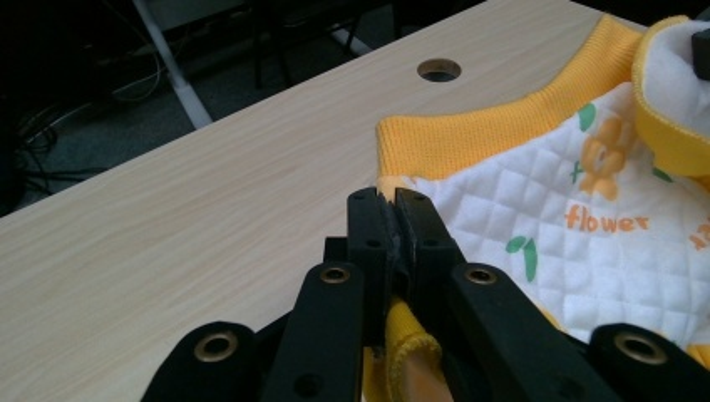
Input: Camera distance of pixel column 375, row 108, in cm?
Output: about 38 centimetres
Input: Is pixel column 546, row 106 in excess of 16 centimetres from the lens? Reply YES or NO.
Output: NO
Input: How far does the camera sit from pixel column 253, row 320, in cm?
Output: about 25 centimetres
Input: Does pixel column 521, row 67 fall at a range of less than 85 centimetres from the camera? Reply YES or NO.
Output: YES
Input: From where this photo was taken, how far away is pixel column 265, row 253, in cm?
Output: about 28 centimetres
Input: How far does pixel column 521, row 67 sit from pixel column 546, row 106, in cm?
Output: about 34 centimetres
